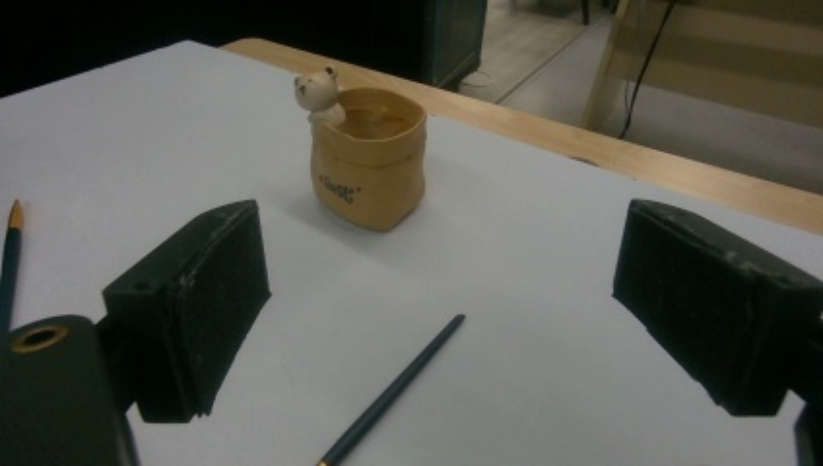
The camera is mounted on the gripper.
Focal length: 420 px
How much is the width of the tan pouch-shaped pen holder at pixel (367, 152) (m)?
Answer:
0.074 m
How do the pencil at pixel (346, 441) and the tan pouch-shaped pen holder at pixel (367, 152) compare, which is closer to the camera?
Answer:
the pencil
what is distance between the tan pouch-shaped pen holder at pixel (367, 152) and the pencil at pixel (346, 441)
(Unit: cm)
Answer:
16.0 cm
